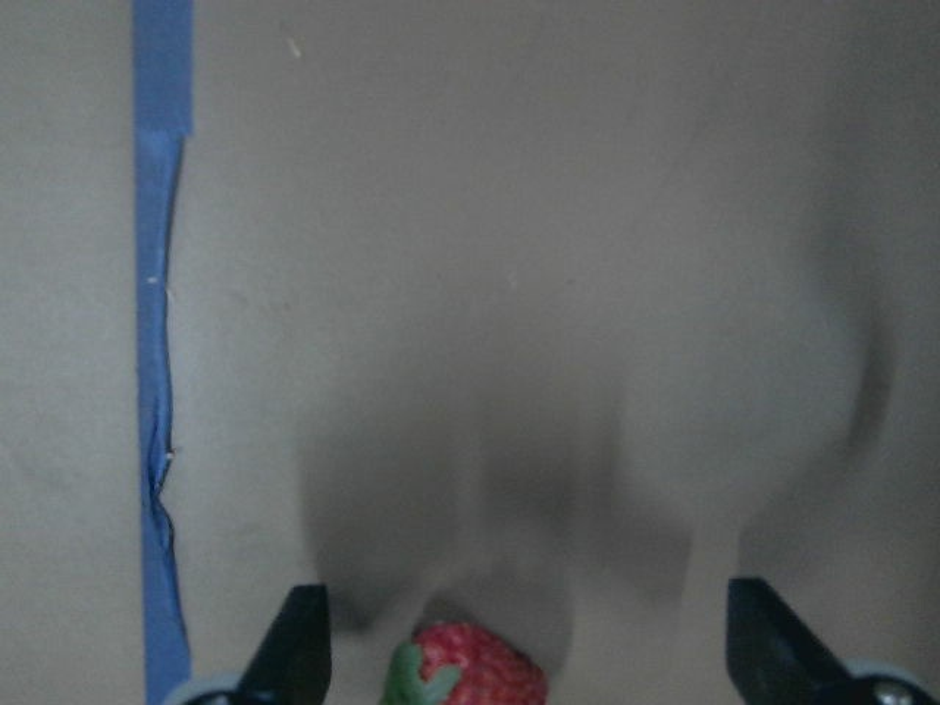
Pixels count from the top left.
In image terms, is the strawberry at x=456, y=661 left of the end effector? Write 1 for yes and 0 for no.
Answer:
1
